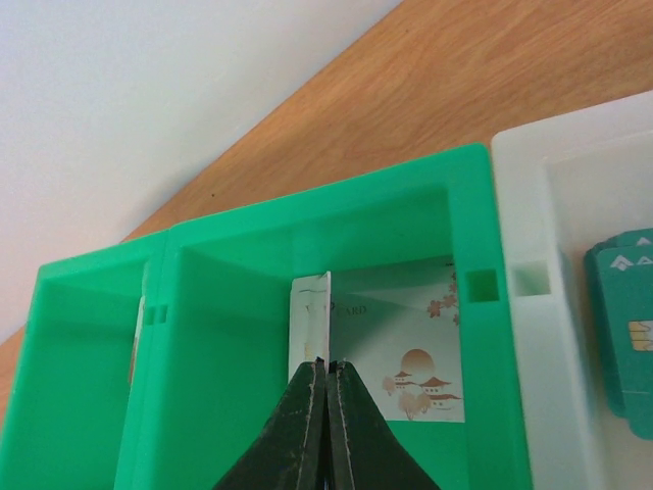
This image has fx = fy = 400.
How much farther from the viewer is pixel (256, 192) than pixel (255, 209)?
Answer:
about 121 millimeters
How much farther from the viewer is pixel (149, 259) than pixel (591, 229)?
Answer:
about 43 millimeters
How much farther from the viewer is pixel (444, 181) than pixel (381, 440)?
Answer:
about 37 millimeters
